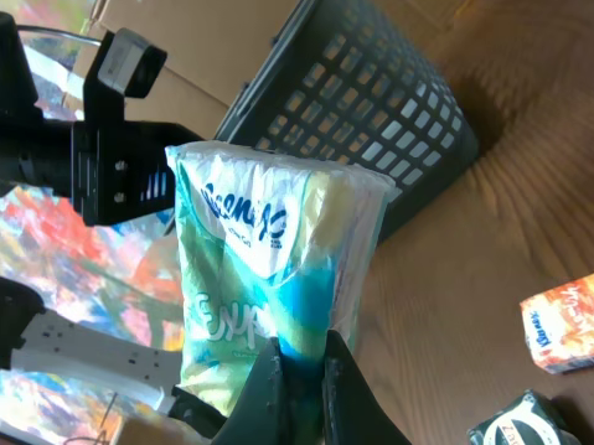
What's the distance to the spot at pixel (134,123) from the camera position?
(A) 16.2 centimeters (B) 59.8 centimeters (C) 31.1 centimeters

C

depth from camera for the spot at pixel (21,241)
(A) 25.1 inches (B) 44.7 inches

B

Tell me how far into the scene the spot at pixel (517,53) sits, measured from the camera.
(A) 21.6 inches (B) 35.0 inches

A

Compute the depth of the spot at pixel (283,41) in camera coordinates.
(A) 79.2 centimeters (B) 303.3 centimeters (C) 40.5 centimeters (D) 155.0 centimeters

C

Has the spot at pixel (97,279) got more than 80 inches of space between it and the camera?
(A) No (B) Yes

A

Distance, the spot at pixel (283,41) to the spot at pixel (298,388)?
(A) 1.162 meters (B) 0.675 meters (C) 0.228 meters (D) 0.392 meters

D

